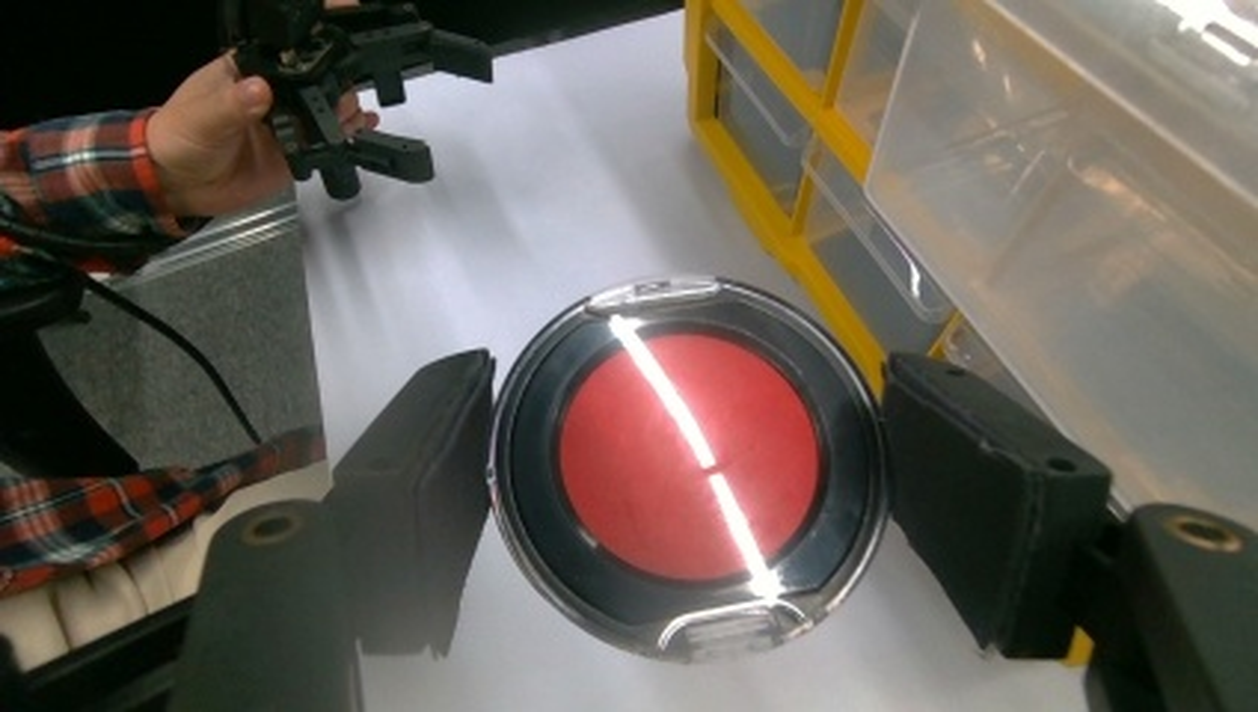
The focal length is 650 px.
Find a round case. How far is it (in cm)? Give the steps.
Position in the image: (689, 464)
Edge pixels: (491, 470), (885, 470)
Size in pixels = 885 - 491 = 394 px
Real size ≈ 5.8 cm
Depth = focal length · real size / size in pixels = 650 · 5.8 / 394 = 9.6 cm
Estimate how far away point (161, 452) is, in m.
1.099
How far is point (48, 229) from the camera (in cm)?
35.9
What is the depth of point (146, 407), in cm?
114.4
